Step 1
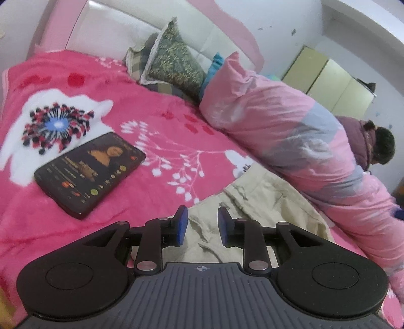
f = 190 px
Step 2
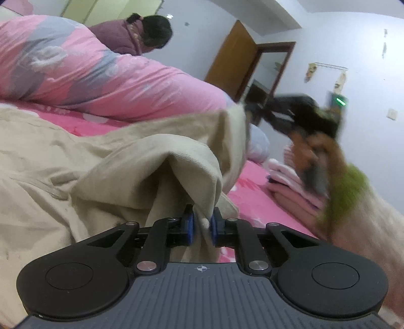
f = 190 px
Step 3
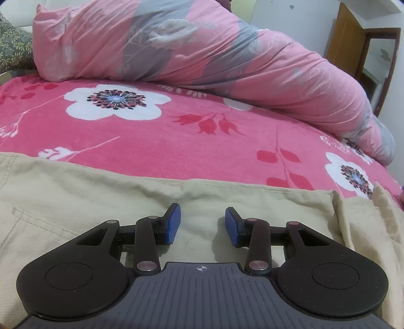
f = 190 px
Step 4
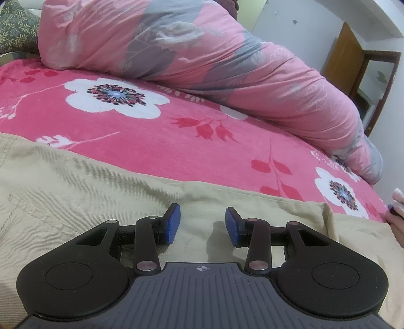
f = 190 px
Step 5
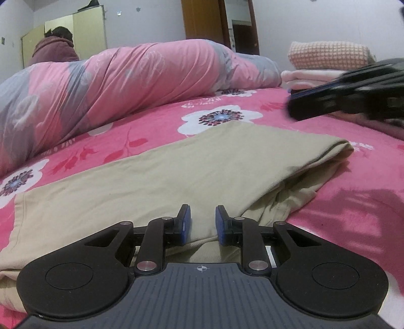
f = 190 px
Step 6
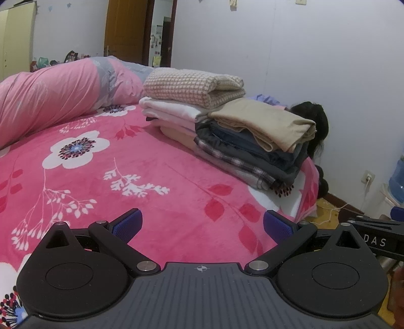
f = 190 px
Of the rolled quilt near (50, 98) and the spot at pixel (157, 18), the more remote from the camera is the spot at pixel (157, 18).
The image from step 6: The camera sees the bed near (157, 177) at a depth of 418 mm.
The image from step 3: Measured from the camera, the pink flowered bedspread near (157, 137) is 268 mm away.
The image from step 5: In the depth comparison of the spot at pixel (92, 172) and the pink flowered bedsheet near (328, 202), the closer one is the pink flowered bedsheet near (328, 202).
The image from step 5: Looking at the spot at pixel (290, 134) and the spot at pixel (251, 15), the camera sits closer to the spot at pixel (290, 134).
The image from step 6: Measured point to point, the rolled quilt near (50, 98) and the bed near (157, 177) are 587 mm apart.
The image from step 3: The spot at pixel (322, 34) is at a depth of 1575 mm.
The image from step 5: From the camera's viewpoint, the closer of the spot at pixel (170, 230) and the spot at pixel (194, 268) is the spot at pixel (194, 268).
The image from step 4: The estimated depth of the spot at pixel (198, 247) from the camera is 119 mm.
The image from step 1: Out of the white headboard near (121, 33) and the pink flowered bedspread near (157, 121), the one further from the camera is the white headboard.
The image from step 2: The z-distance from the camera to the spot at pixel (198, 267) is 62 mm.
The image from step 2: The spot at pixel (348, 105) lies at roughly 1185 mm from the camera.
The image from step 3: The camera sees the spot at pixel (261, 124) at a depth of 439 mm.
